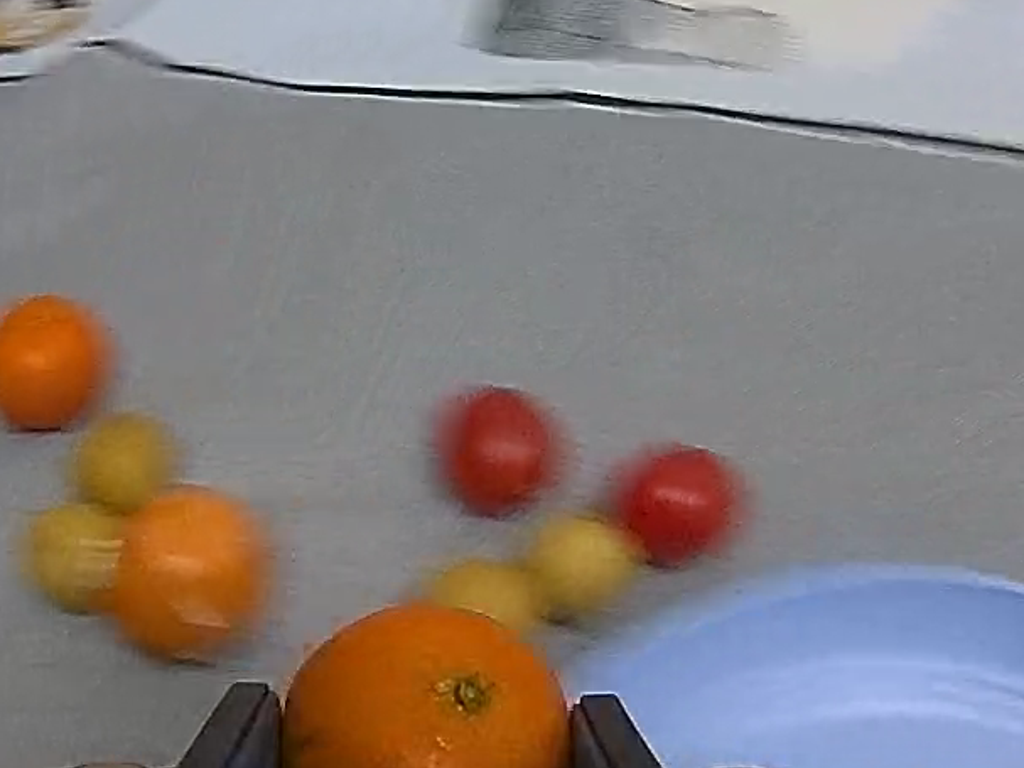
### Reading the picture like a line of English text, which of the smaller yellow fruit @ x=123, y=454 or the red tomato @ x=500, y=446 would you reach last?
The red tomato.

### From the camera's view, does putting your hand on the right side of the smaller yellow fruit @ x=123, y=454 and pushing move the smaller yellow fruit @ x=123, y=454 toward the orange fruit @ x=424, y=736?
No.

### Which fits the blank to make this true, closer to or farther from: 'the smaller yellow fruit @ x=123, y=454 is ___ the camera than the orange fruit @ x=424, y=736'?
Farther from.

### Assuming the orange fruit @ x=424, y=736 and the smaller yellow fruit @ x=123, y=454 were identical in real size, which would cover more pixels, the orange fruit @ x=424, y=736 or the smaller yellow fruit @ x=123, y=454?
The orange fruit.

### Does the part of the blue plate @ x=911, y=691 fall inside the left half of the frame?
No.

